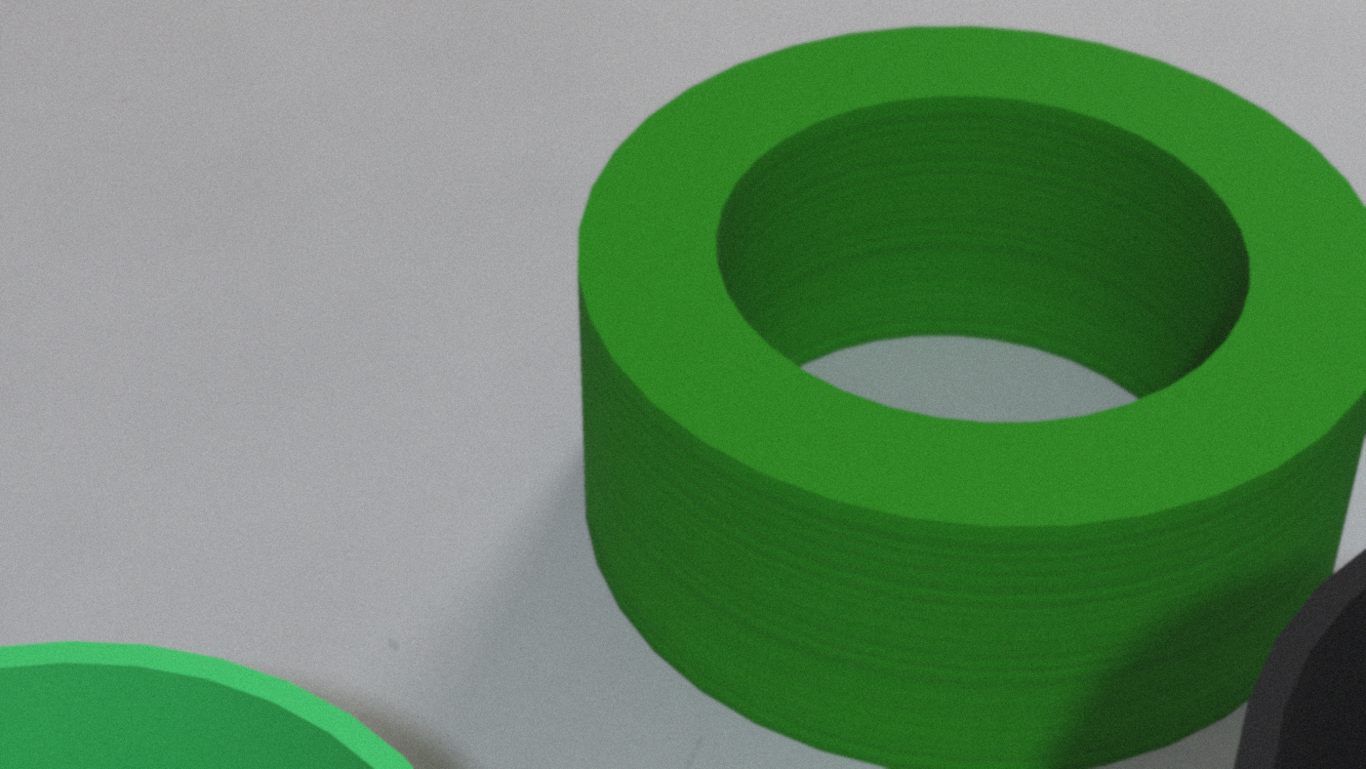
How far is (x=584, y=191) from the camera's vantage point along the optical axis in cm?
45.7

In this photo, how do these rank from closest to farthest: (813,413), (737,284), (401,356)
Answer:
(813,413) → (737,284) → (401,356)

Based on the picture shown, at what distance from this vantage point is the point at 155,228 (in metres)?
0.45

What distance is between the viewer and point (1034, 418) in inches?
16.18

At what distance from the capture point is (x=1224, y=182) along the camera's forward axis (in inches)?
14.90

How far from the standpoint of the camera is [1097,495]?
32.7 centimetres

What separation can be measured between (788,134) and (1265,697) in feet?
0.62

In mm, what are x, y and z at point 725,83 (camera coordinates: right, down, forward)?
(7, -47, 398)

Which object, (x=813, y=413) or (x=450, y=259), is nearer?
(x=813, y=413)

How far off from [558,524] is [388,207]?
0.286 ft

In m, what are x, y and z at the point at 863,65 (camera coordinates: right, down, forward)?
(0.028, -0.050, 0.402)

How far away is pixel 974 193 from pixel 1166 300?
0.04 metres

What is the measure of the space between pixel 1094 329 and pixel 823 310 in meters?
0.04

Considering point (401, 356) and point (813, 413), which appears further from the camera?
point (401, 356)

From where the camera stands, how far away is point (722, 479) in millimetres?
336

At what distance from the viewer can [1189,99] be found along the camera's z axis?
0.40 metres

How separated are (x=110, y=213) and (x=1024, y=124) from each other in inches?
6.44

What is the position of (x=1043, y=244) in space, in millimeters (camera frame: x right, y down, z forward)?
(58, -22, 410)

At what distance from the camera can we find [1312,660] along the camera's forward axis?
0.722ft

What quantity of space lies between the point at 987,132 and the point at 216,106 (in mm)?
156

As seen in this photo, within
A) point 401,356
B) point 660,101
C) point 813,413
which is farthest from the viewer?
point 660,101

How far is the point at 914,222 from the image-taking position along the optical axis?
0.41m

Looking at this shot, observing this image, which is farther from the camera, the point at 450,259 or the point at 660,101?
the point at 660,101
